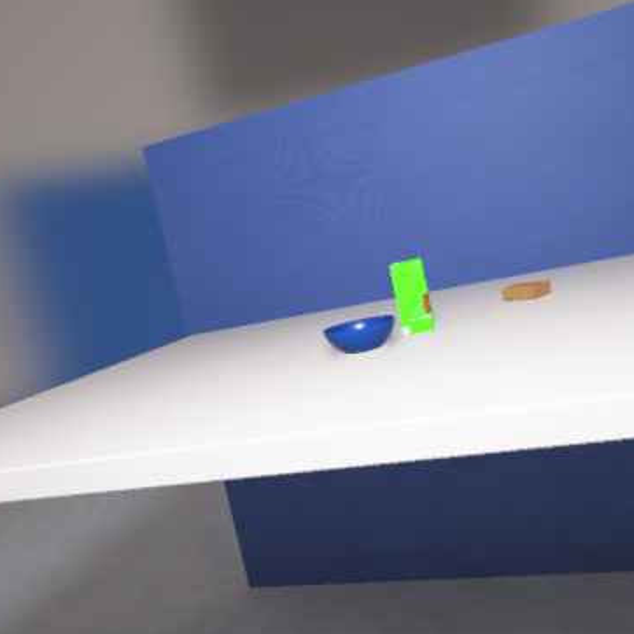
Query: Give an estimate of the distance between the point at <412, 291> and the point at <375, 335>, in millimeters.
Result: Approximately 97mm
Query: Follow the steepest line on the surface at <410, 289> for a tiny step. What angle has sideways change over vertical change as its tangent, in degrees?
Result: Approximately 0°
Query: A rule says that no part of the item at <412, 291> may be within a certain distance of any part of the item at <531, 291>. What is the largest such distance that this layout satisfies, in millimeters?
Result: Approximately 134mm
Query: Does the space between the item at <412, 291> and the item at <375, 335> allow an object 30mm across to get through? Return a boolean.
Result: False
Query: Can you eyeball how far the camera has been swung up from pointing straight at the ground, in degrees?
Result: Approximately 84°
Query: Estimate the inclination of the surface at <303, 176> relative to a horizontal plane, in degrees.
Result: Approximately 90°
